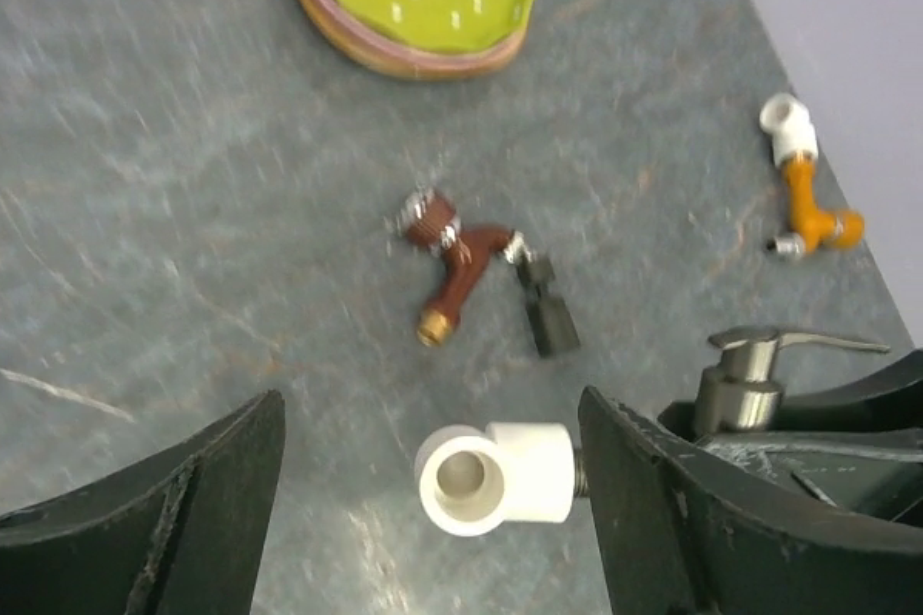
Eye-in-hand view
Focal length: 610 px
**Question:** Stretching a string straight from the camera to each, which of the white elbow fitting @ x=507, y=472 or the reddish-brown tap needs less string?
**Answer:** The white elbow fitting

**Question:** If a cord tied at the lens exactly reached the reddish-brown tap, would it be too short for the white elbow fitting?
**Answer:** No

